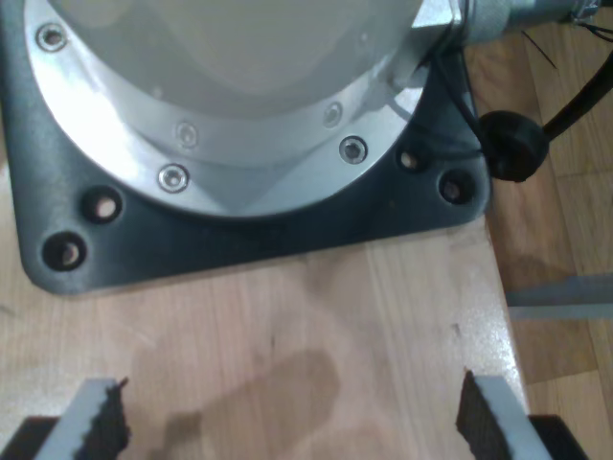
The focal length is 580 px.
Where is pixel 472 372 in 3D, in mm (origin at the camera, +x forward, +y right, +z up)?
(193, 54, -45)

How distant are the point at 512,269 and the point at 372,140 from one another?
0.90 meters

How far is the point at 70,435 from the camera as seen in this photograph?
0.344 feet

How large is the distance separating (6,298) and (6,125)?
0.169 feet

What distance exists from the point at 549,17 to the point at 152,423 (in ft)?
0.53

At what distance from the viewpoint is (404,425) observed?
0.19 meters

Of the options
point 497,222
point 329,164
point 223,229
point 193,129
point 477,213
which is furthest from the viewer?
point 497,222

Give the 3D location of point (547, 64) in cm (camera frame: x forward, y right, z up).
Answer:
(105.0, 42.7, 30.2)

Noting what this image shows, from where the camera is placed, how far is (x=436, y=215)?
7.63 inches

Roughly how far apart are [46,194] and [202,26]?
0.394 feet

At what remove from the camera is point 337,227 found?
172 millimetres

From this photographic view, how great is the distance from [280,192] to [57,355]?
84mm

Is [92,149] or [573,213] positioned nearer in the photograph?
[92,149]

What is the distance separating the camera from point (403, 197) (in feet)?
0.64

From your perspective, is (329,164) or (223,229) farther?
(223,229)

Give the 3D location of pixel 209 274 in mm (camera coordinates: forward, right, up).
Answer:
(185, -31, -13)

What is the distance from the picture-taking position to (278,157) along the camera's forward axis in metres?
0.13

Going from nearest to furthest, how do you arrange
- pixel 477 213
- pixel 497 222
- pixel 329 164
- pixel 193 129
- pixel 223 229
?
pixel 193 129 → pixel 329 164 → pixel 223 229 → pixel 477 213 → pixel 497 222

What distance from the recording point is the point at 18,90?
0.581 feet

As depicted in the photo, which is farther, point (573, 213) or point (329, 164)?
point (573, 213)

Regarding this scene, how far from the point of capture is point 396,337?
19.1cm

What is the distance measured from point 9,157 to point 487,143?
0.15 meters

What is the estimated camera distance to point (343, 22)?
7.6 cm
